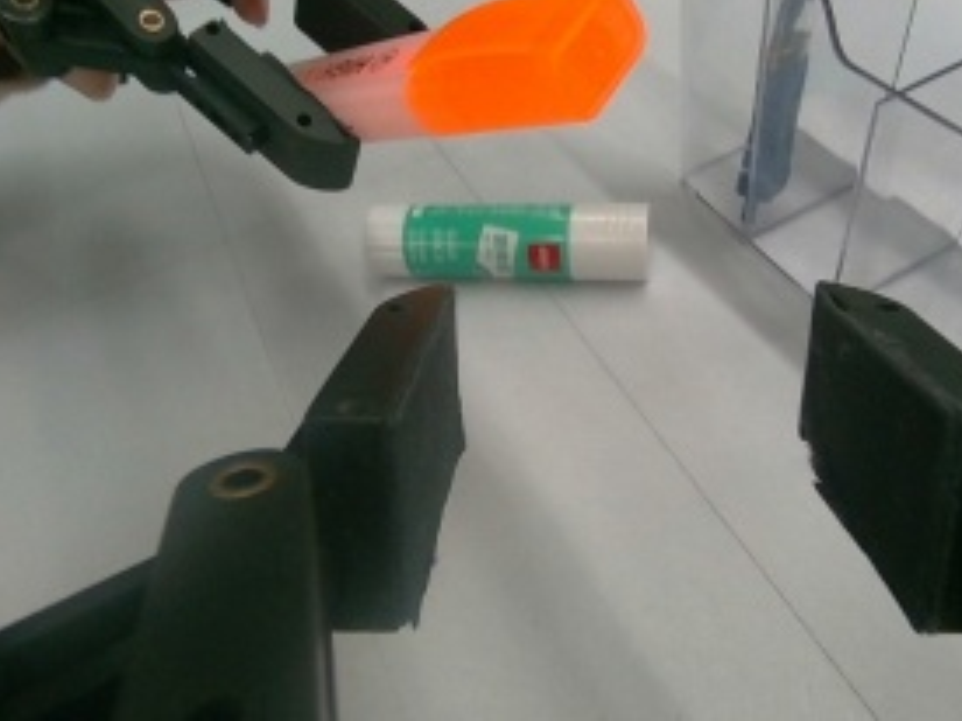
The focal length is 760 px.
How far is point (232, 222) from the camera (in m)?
0.304
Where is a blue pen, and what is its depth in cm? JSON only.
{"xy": [785, 54], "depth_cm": 20.1}
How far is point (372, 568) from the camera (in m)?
0.073
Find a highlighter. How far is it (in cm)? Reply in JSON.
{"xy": [522, 64], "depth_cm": 12.2}
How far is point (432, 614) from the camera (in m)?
0.193
